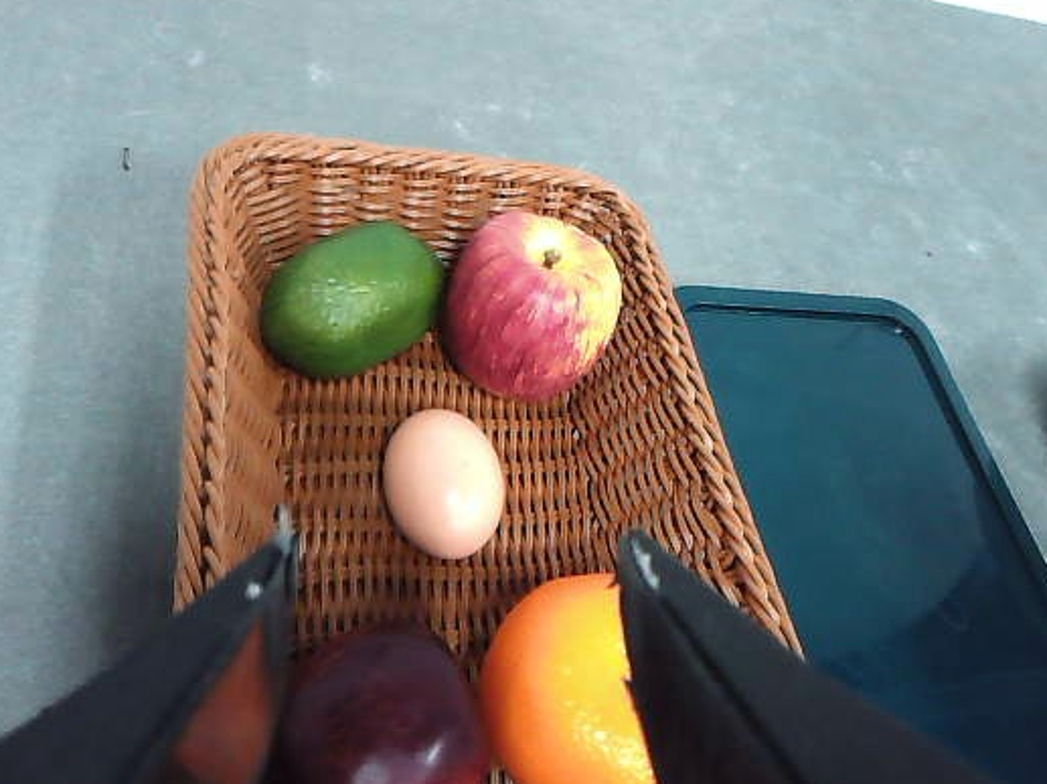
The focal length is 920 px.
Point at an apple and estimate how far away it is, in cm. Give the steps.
Location: (531, 304)
Edges: (501, 396), (559, 221)
Size in pixels = √((559 - 501)² + (396 - 221)²) = 184 px
Actual size ≈ 7.6 cm
Distance from the camera = focal length × actual size / size in pixels = 920 × 7.6 / 184 = 38.0 cm
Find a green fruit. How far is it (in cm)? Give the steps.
Location: (351, 296)
Edges: (265, 346), (435, 256)
Size in pixels = √((435 - 265)² + (346 - 256)²) = 192 px
Actual size ≈ 7.7 cm
Distance from the camera = focal length × actual size / size in pixels = 920 × 7.7 / 192 = 36.9 cm
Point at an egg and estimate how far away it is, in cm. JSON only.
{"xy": [446, 485], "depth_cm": 32.8}
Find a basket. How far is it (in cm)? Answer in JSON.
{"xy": [229, 464], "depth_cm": 29.7}
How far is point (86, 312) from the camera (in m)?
0.385
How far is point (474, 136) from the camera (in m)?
0.520
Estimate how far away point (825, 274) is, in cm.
53.0
